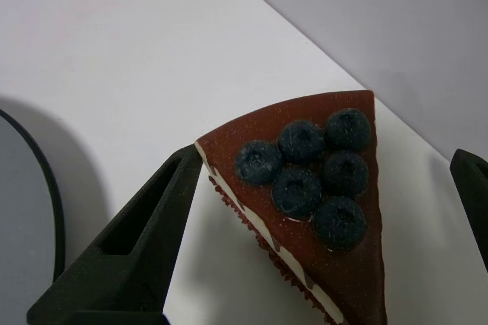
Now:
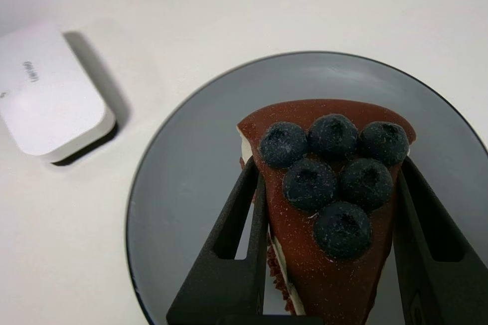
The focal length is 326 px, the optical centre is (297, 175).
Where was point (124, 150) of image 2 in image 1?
out of view
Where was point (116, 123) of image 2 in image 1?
out of view
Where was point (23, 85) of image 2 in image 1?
out of view
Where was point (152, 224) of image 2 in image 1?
out of view
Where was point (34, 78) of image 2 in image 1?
out of view
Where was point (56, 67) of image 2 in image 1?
out of view
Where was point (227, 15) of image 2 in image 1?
out of view
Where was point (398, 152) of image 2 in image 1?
on the gripper
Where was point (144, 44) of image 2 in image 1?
out of view
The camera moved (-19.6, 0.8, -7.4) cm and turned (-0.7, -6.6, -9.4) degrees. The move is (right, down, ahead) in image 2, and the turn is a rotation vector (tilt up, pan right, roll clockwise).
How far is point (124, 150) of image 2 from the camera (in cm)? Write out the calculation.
Match in image 1: out of view, so can't triangulate
Estimated depth ≈ 24.5 cm
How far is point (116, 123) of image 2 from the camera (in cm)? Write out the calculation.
Match in image 1: out of view, so can't triangulate
Estimated depth ≈ 25.5 cm
